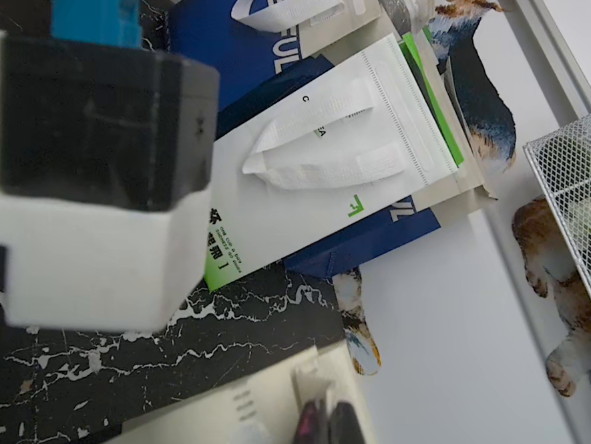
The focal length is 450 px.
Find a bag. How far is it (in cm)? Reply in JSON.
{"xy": [344, 148], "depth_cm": 37.9}
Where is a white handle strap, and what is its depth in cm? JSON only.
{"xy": [318, 0], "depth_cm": 42.8}
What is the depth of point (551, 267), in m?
0.58
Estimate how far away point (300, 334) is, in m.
0.56
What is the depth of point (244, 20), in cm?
45.9
